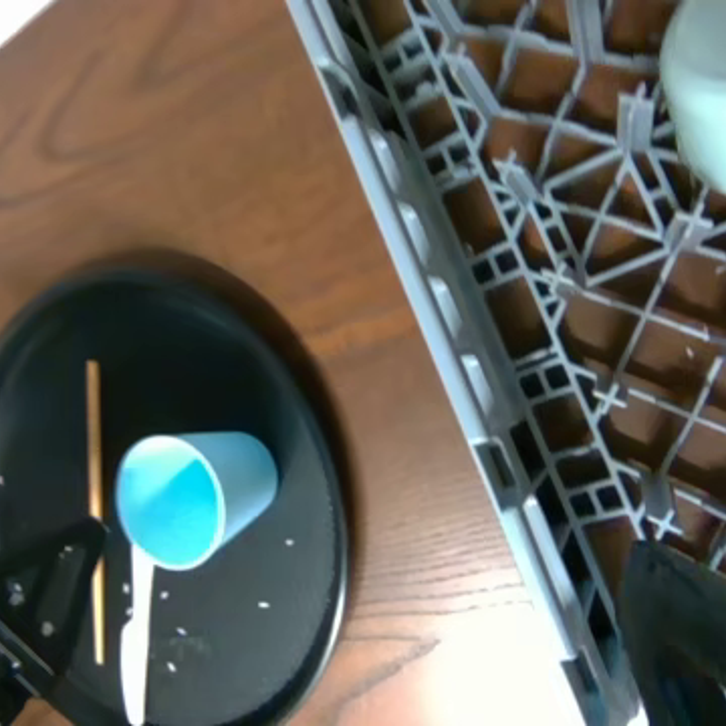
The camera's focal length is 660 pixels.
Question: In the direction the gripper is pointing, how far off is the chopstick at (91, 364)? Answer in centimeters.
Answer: It's 38.8 cm.

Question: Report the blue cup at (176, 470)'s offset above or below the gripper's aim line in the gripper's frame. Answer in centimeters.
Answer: The TCP, moving up or down in the gripper's frame to center on the blue cup at (176, 470), needs to go 15.8 cm down.

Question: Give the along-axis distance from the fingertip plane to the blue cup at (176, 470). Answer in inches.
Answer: About 10.5 in, forward only.

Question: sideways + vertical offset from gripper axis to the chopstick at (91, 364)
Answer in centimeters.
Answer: Shift 15.2 cm to the left and 14.3 cm down.

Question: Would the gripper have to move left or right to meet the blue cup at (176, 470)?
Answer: Left, judging by the image.

